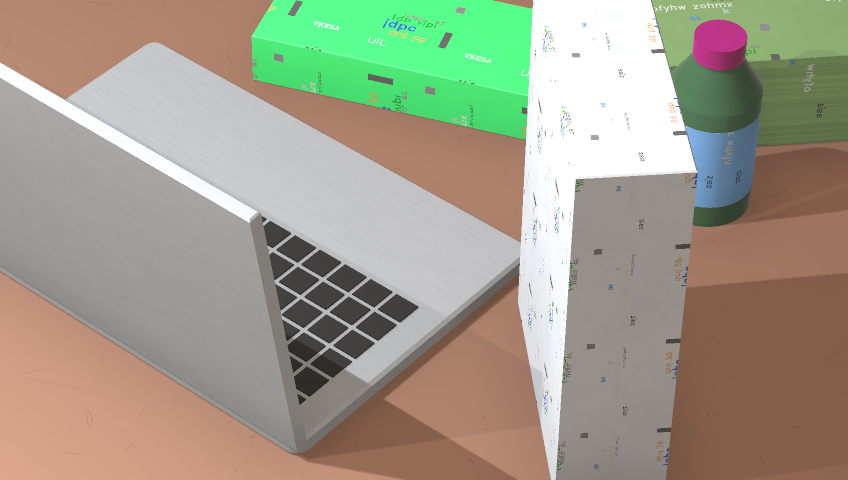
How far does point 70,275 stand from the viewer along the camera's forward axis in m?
1.533

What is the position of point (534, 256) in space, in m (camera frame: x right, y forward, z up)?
(0.059, 1.497, -0.009)

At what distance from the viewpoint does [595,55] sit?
1393 mm

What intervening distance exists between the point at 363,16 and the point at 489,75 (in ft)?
0.313

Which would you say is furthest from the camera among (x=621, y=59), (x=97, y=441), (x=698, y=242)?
(x=698, y=242)

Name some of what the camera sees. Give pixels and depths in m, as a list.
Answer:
- laptop [207, 249]: 1.396 m
- bottle [720, 119]: 1.581 m

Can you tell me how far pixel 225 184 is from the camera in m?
1.639

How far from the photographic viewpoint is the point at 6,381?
1533 millimetres

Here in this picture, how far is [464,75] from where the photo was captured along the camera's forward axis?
1.681 m

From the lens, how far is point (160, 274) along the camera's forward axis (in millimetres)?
1453

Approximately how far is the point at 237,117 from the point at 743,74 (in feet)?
1.021

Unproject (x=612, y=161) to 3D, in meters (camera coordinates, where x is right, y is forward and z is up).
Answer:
(0.090, 1.333, 0.037)

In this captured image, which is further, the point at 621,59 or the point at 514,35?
the point at 514,35

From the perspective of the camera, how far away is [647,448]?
1454 mm

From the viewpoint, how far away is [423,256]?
5.233ft

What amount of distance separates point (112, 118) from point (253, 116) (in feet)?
0.278

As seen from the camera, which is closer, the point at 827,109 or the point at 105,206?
the point at 105,206

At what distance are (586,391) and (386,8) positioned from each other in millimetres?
392
